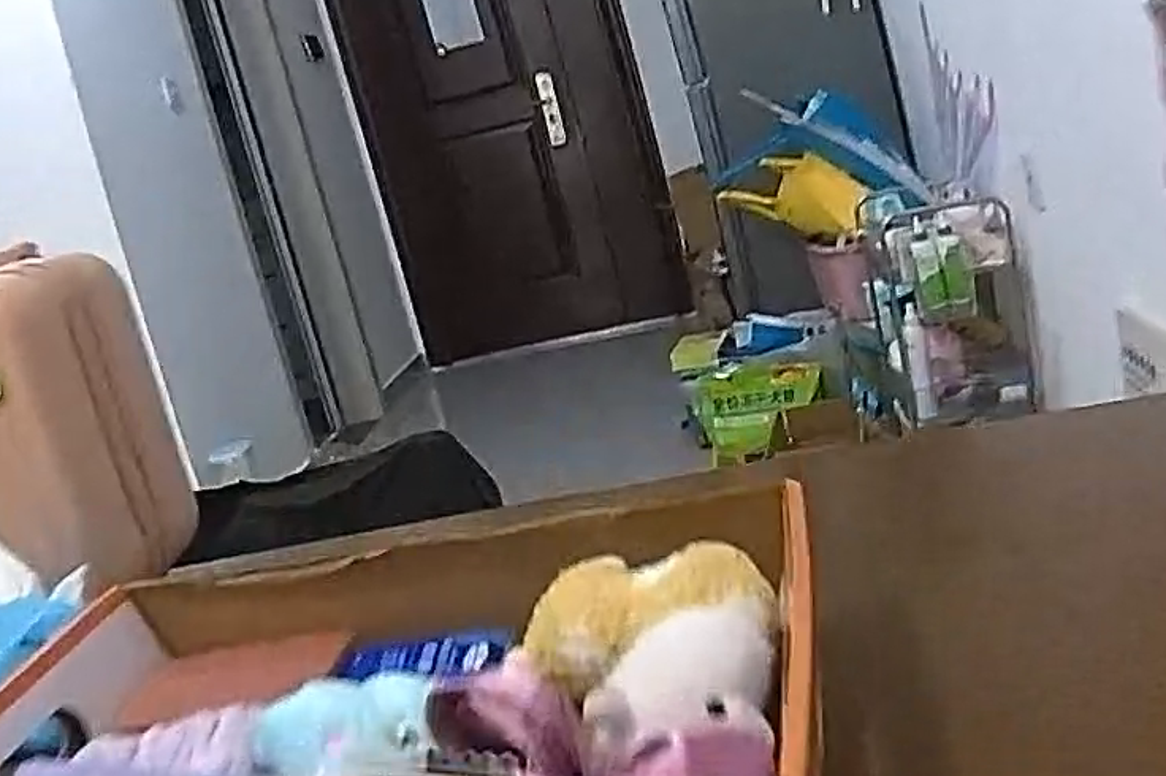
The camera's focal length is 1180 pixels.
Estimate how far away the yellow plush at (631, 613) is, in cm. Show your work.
True size ~ 10.0 cm
Endpoints: (521, 651), (759, 570)
Size in the image = sqrt((759 - 521)**2 + (651 - 570)**2) = 251 px
Distance from the camera = focal length * true size / size in the image = 1180 * 10.0 / 251 = 47.0 cm
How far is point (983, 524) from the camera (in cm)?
52.9
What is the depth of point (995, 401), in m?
1.966
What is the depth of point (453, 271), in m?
4.857
